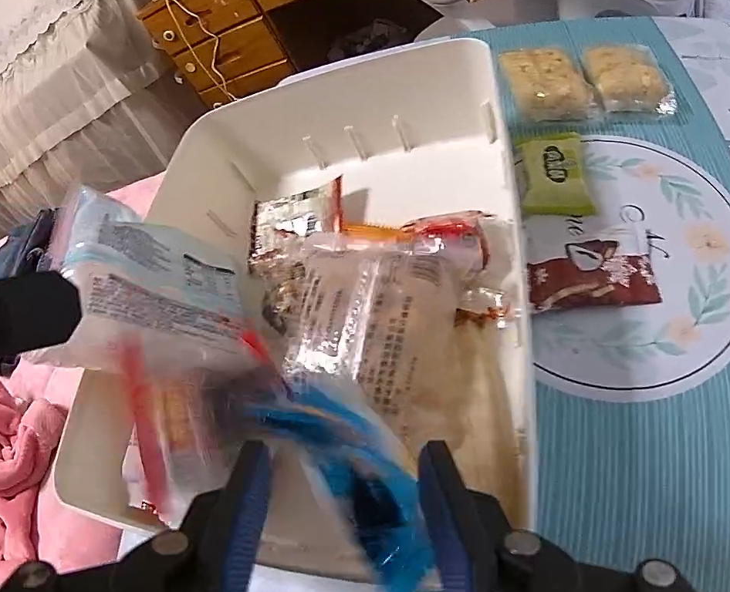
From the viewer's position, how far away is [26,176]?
147.3cm

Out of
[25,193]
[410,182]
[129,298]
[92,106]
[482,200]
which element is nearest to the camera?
[129,298]

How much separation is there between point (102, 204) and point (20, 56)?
1.551 m

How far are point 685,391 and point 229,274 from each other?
0.298m

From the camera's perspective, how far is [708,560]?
0.505 feet

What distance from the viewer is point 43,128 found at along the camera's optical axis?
129.3 centimetres

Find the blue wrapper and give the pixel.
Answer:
(381, 517)

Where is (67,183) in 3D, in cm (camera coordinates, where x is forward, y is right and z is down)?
(149.6, -111.5, -44.7)

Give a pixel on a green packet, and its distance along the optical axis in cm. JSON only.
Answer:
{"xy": [559, 174], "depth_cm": 28.8}

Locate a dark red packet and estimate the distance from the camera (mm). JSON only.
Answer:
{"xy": [593, 282], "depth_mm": 244}

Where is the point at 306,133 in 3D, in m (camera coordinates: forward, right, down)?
(0.372, -0.047, -0.134)

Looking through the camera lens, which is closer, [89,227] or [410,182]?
[89,227]

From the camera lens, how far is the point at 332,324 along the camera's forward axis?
0.229 m

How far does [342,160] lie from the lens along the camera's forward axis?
1.281ft

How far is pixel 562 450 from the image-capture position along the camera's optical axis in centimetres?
21.4

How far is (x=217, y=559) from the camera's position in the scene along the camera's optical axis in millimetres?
68

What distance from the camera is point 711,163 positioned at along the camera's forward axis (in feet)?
0.871

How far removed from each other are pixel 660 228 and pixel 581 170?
2.63 inches

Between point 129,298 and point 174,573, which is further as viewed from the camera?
point 129,298

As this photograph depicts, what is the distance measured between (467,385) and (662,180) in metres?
0.203
